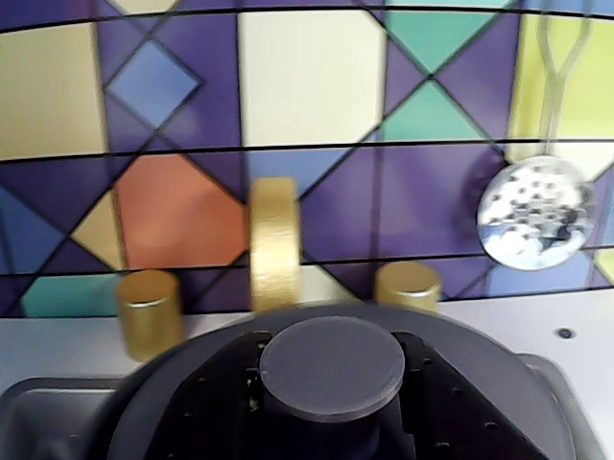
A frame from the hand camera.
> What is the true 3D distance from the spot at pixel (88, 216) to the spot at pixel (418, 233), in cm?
Around 15 cm, point to point.
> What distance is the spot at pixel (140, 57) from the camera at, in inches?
10 in or so.
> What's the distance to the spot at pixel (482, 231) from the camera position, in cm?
Depth: 28 cm.
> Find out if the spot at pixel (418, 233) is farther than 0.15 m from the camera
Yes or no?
Yes.
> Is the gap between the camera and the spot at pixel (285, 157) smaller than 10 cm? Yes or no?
No.
